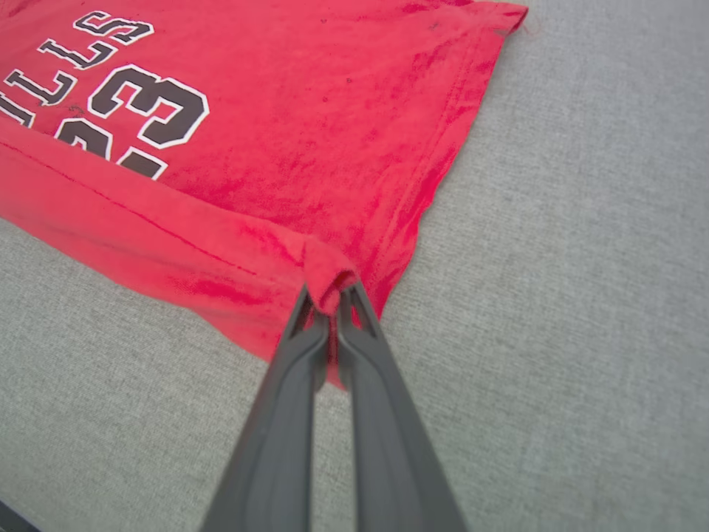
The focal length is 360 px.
Operator: Say which is more distant from the camera: the spot at pixel x=74, y=474 or the spot at pixel x=148, y=116.
Robot: The spot at pixel x=148, y=116.
Operator: distance from camera to the spot at pixel x=620, y=499?
Robot: 0.150 m.
Operator: distance from the spot at pixel x=312, y=127 to the spot at pixel x=74, y=474?
Robot: 0.213 m.
Operator: What's the camera depth reading for the spot at pixel x=140, y=497?
Robot: 0.156 m.
Operator: I'm checking: the spot at pixel x=312, y=127 further than 0.092 m from the camera?
Robot: Yes.
Operator: What's the camera's distance to the spot at pixel x=303, y=342?
Robot: 0.081 m.
Operator: From the camera, how far is the spot at pixel x=444, y=157?
Robot: 0.191 m.
